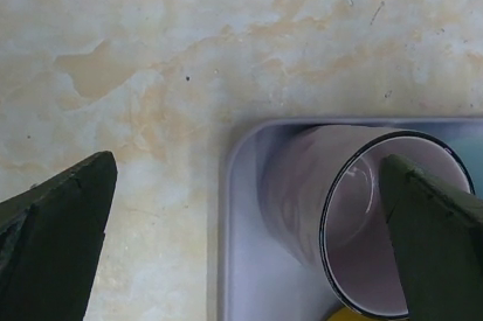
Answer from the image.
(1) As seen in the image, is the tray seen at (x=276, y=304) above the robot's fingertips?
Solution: No.
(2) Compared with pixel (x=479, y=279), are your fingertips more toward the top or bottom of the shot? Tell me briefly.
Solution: The fingertips are closer to the top edge than pixel (x=479, y=279).
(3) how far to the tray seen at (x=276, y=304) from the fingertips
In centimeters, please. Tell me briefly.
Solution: 17.4 centimeters away.
